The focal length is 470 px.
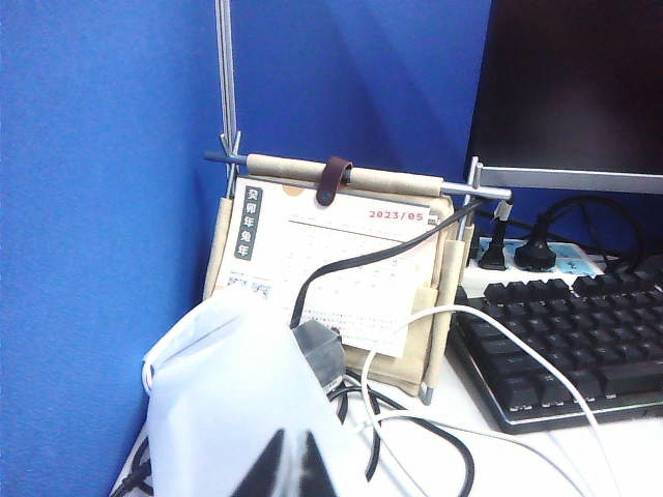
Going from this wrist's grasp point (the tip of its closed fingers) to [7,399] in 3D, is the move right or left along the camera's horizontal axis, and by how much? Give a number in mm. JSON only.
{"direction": "left", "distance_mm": 123}

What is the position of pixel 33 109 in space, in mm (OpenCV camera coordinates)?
(-128, -59, 198)

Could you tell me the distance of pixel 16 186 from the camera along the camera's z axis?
18.9 cm

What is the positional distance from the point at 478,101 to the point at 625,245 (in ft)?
1.047

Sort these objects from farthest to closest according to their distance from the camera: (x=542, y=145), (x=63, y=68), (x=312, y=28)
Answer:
(x=312, y=28) > (x=542, y=145) > (x=63, y=68)

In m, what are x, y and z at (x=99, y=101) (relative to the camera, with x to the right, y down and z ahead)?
(-0.128, -0.079, 0.251)

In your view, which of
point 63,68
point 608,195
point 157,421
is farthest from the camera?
point 608,195

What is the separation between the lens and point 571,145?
38.1 centimetres

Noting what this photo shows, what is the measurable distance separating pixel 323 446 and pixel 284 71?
1.322ft

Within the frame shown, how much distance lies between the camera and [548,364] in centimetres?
31.5

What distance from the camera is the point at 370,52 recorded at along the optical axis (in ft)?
1.623

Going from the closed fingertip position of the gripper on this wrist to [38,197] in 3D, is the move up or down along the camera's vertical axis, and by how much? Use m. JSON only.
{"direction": "up", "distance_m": 0.061}

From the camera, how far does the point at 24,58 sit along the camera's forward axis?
0.624 ft

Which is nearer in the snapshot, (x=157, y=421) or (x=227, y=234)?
(x=157, y=421)

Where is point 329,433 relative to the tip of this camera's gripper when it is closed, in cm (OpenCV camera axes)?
(0.4, 5.4, 14.2)

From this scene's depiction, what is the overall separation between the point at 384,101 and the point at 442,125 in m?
0.070

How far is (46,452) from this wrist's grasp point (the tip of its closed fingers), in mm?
178

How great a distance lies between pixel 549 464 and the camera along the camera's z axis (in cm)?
30.1

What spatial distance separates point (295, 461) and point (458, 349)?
0.325m

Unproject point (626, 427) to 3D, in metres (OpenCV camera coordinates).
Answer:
(0.201, 0.125, 0.332)

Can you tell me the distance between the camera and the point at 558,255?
0.502 meters

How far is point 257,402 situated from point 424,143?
37.1cm

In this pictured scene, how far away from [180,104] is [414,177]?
0.195 meters

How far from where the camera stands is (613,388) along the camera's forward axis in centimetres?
32.6

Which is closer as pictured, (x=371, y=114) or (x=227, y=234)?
(x=227, y=234)

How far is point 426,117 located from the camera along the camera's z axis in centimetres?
52.3

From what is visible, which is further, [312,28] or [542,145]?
[312,28]
